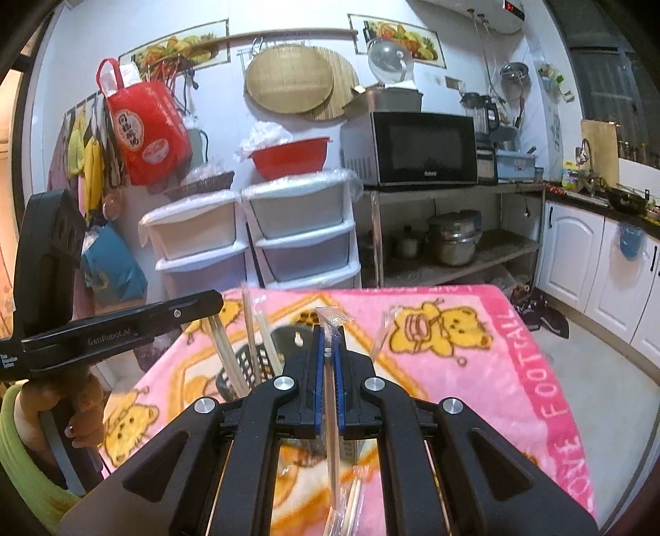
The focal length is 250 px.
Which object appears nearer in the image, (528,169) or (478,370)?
(478,370)

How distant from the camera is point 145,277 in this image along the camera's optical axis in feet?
3.245

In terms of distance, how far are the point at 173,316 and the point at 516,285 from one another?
145.8cm

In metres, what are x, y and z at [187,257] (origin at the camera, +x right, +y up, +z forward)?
(-0.468, 0.048, 0.754)

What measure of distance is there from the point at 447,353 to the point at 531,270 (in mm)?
1379

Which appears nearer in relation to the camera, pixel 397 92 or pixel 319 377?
pixel 319 377

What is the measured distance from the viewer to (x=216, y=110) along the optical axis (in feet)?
2.792

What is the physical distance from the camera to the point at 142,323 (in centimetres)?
10.3

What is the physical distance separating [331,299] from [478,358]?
1.255 ft

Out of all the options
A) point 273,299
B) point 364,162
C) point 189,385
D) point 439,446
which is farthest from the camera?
point 364,162

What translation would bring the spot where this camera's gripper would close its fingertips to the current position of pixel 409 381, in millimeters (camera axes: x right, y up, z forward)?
(130, -140, 234)

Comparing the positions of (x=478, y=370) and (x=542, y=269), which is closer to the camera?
(x=478, y=370)

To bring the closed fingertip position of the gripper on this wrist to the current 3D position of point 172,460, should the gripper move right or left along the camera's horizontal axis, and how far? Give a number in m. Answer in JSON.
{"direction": "left", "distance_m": 0.045}

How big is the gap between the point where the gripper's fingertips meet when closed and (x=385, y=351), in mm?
346

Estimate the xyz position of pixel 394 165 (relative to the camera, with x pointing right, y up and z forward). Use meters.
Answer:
(0.220, 0.349, 0.768)

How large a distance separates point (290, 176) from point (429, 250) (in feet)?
2.419

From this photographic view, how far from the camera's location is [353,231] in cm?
88.7

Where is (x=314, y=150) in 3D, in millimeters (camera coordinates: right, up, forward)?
(-41, 389, 751)

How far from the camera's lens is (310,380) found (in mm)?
85

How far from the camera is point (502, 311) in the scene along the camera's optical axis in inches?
18.54

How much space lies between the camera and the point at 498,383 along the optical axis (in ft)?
1.010

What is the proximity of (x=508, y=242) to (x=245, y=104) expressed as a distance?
1.564 metres

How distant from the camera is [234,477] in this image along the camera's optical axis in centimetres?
4.2

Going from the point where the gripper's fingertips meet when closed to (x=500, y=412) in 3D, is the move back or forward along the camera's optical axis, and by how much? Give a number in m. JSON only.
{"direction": "forward", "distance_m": 0.131}

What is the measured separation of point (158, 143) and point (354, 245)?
2.699 ft

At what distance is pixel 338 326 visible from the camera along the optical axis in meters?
0.119

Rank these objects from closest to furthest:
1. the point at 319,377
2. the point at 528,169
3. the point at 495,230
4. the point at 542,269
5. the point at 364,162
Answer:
the point at 319,377 < the point at 364,162 < the point at 528,169 < the point at 542,269 < the point at 495,230
